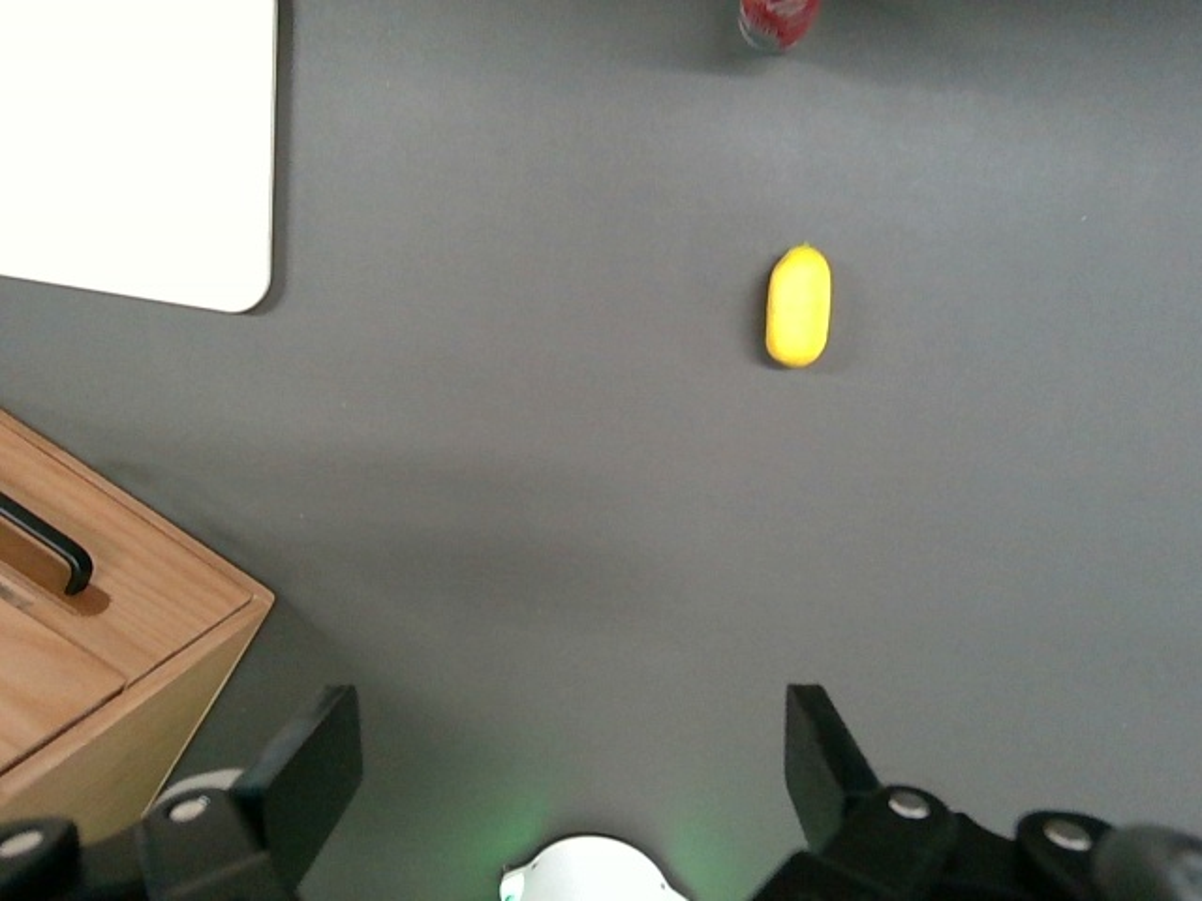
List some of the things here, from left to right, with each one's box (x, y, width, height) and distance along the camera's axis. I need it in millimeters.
- wooden drawer box: [0, 411, 272, 430]; 479 mm
- white rectangular board: [0, 0, 278, 312]; 567 mm
- yellow capsule-shaped object: [766, 246, 66, 122]; 506 mm

